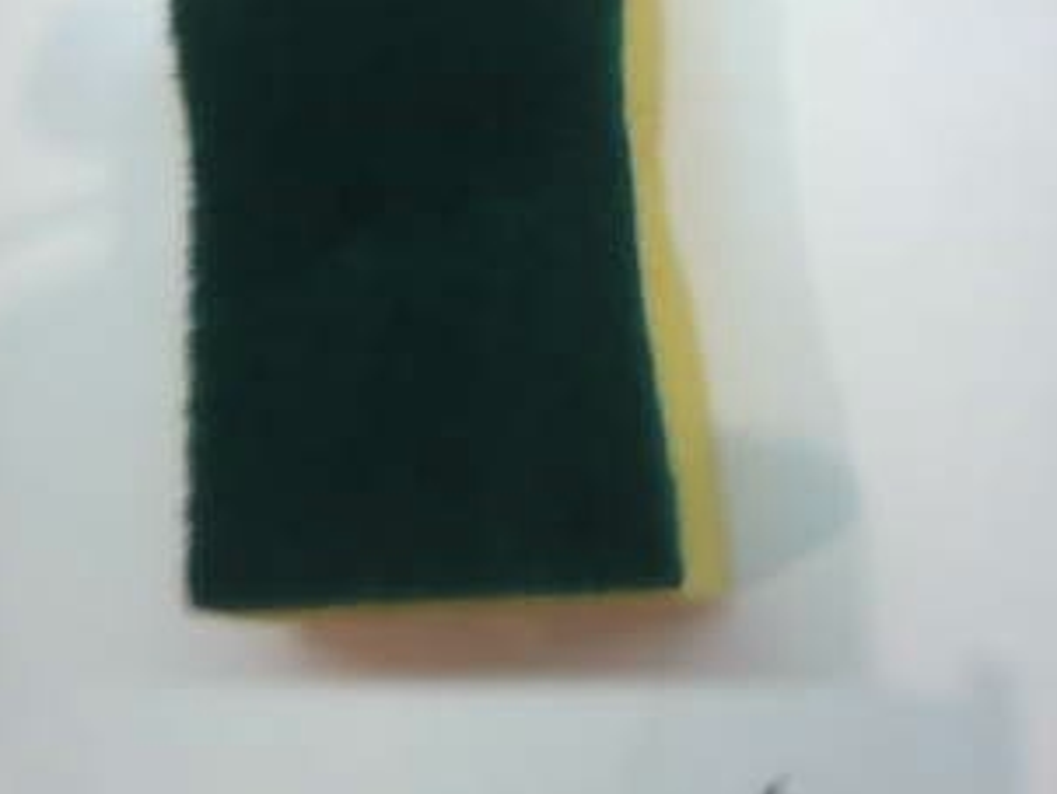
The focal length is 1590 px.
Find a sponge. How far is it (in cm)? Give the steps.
Location: (439, 271)
Opposite edges: (190, 232), (665, 212)
Apparent size = √((665 − 190)² + (232 − 212)²) = 475 px
Physical size ≈ 6.8 cm
Depth = focal length × physical size / apparent size = 1590 × 6.8 / 475 = 22.8 cm
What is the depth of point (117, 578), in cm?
26.1
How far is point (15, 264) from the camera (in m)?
0.281
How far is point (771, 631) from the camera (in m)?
0.216
